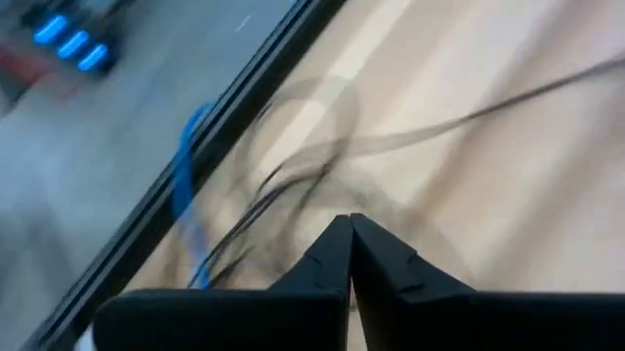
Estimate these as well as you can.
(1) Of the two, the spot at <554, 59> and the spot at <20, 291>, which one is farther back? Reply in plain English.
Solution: Ranking the spot at <554, 59> and the spot at <20, 291> by depth, the farther comes out as the spot at <20, 291>.
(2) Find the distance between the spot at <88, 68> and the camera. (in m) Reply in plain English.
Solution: Seen from the camera, the spot at <88, 68> lies at a depth of 2.06 meters.
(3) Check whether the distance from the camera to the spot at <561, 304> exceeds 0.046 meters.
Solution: No.
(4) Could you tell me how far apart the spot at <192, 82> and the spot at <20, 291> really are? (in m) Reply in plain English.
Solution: As the crow flies, the spot at <192, 82> to the spot at <20, 291> is 1.42 meters.
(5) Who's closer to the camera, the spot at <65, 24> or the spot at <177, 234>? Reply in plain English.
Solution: Comparing the spot at <65, 24> and the spot at <177, 234>, the smaller distance from the camera belongs to the spot at <177, 234>.
